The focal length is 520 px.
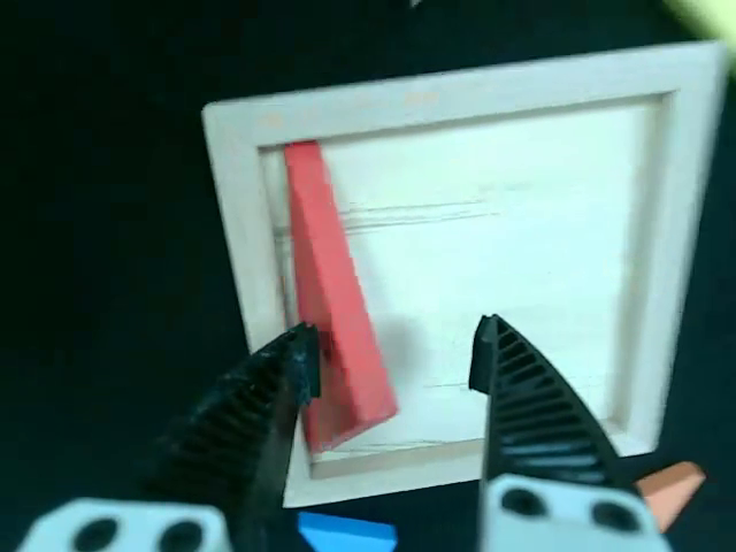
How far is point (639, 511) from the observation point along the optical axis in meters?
0.07

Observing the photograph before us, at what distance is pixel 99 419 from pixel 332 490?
74 mm

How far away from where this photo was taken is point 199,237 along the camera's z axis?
136mm

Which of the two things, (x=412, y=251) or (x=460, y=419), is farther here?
(x=460, y=419)

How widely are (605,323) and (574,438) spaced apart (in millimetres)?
80

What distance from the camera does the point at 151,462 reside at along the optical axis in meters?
0.09

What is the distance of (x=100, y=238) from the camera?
13.3cm

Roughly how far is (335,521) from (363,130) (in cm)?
13.2

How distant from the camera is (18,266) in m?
0.13

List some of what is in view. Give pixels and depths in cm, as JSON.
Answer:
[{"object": "tray", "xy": [460, 86], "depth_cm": 12.5}, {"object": "red triangle", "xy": [335, 312], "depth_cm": 11.8}]

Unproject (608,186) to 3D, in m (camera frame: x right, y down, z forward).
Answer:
(0.067, -0.022, 0.142)

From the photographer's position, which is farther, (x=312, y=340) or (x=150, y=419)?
(x=150, y=419)

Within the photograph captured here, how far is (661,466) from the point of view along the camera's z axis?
18.9 cm

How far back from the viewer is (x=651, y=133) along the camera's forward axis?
137 mm

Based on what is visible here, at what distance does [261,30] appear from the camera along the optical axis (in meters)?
0.12

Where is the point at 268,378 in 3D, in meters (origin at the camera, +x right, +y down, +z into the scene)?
(-0.020, 0.023, 0.110)

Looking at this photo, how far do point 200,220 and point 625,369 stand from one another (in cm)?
13.5

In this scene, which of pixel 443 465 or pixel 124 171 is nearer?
pixel 124 171
